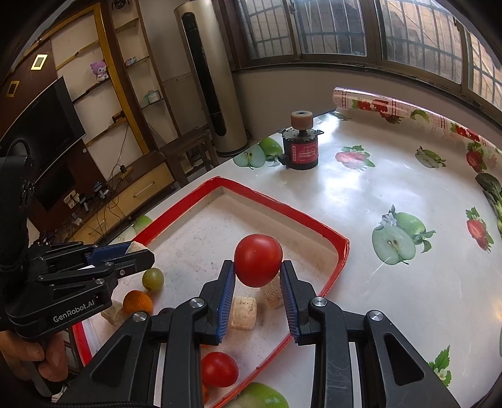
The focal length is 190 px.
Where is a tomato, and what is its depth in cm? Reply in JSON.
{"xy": [259, 254], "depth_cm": 11.0}
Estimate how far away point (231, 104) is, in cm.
164.4
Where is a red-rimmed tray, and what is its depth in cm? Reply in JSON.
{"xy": [220, 204], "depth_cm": 27.1}
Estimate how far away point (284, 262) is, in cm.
11.3
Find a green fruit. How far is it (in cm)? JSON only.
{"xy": [392, 245], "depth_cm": 17.9}
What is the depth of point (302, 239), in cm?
20.6
